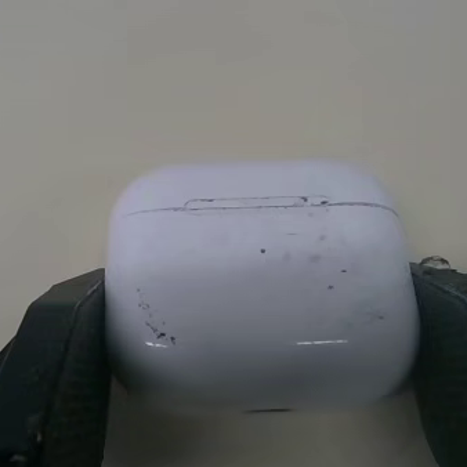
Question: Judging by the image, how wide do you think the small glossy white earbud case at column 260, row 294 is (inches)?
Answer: ~1.8 in

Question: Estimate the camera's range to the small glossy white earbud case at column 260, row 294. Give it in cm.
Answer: ~7.9 cm

